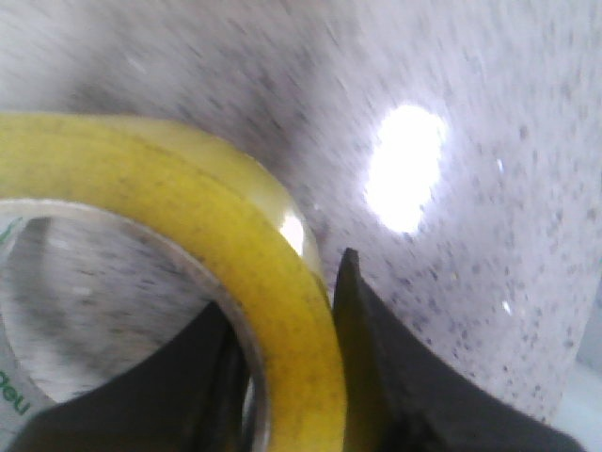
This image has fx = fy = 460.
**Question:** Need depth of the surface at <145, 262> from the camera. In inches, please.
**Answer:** 6 inches.

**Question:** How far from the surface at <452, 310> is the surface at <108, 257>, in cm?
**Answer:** 12 centimeters.

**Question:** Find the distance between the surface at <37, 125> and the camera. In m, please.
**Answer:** 0.08 meters.

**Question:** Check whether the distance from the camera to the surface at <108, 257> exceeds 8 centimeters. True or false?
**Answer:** True.

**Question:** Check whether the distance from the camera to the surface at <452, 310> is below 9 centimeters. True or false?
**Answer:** False.

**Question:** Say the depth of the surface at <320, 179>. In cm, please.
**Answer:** 16 centimeters.

